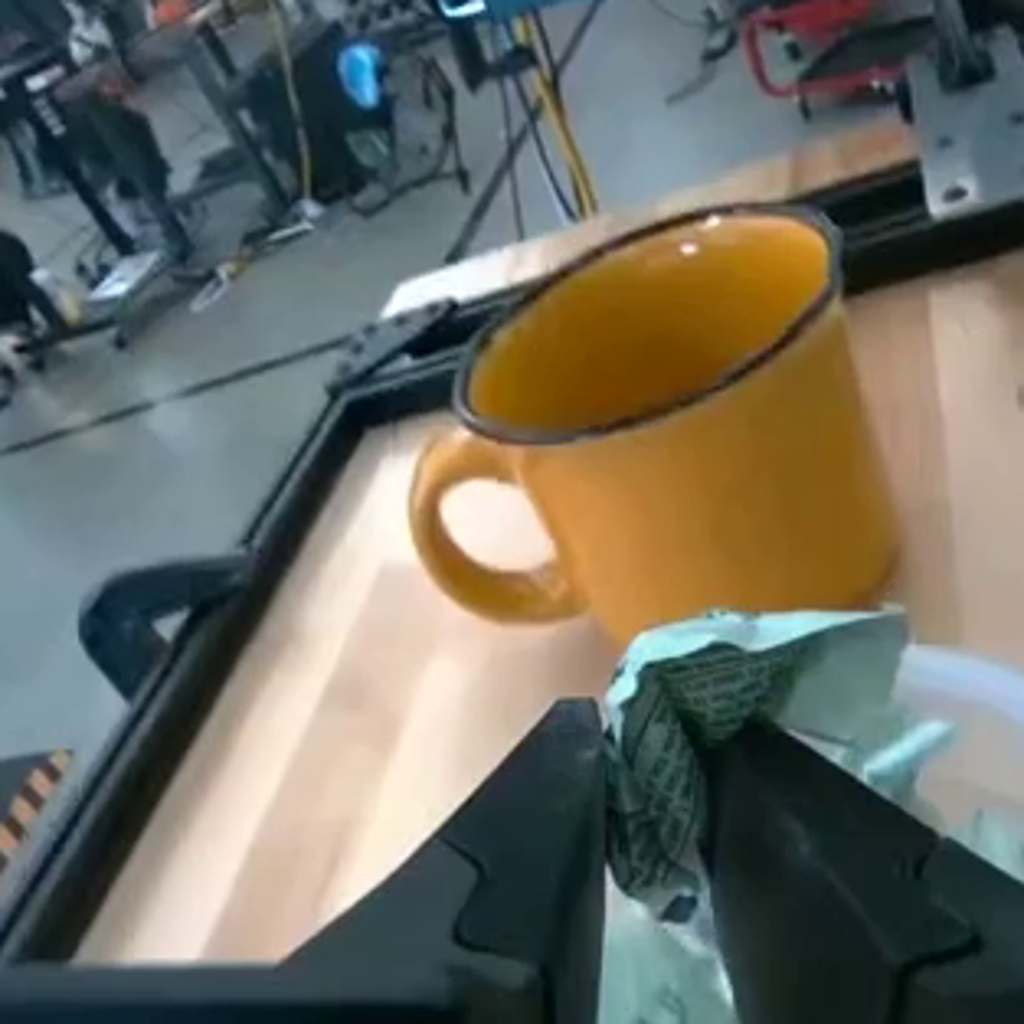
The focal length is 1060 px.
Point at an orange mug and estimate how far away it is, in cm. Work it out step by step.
Position in the image: (685, 322)
Edges: (412, 481), (858, 392)
Span in pixels = sqrt((858 - 412)**2 + (481 - 392)**2) = 455 px
True span ~ 12.8 cm
Distance from the camera = focal length * true span / span in pixels = 1060 * 12.8 / 455 = 29.8 cm
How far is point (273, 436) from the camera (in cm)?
285.8
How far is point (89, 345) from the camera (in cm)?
419.2
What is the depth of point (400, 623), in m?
0.393
